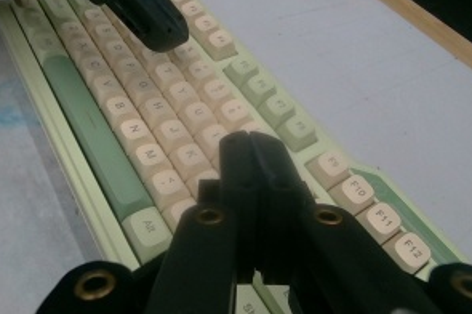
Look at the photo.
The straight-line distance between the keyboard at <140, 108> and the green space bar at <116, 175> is 4.9 centimetres.
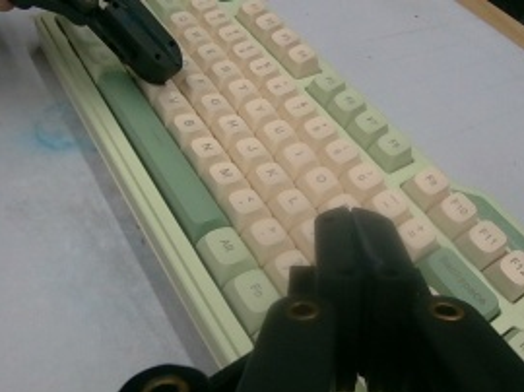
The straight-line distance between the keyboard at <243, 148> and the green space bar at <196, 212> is 4.4 centimetres.
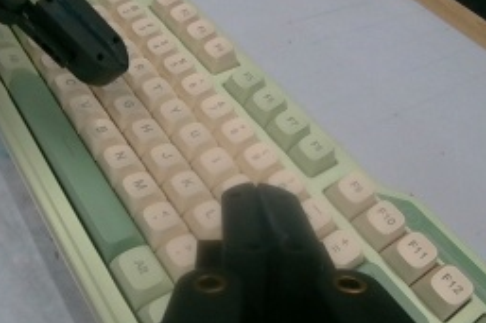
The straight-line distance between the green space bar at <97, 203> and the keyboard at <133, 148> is 3.8 centimetres.
